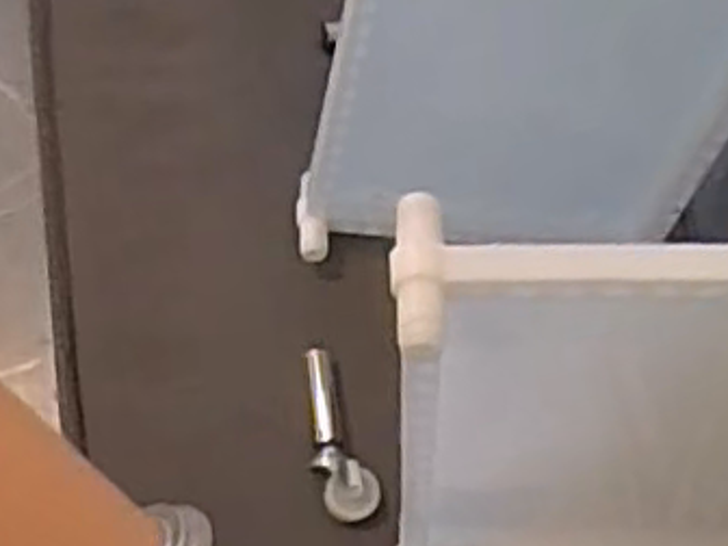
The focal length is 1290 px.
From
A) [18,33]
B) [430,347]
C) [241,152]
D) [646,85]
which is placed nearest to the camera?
[430,347]

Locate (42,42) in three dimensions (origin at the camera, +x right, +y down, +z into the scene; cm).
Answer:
(-26.9, -19.3, 111.5)

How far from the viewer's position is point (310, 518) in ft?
3.17

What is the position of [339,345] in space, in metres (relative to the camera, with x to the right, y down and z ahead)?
(-0.019, 0.057, 1.010)

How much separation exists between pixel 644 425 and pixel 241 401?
1.012 ft

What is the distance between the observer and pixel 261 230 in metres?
1.03

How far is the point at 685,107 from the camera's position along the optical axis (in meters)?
0.93

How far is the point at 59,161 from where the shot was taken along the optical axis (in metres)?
1.06

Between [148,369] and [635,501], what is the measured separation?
0.38 metres

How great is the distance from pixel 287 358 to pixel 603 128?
0.30m

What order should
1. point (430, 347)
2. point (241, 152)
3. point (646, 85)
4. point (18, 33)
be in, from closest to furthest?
1. point (430, 347)
2. point (646, 85)
3. point (241, 152)
4. point (18, 33)

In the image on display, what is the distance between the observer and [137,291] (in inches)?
40.27

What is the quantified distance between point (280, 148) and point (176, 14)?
0.535ft

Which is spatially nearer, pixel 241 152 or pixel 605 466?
pixel 605 466

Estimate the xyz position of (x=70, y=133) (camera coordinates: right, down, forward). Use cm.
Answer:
(-23.7, -11.2, 107.1)

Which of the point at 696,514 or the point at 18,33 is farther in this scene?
the point at 18,33

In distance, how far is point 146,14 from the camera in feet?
3.70

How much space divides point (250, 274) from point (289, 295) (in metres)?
0.04

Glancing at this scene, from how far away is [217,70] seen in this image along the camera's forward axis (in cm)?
111.0

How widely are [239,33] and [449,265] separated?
614 mm

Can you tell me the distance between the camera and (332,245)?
1.02m

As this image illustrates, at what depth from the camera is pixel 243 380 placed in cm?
100.7
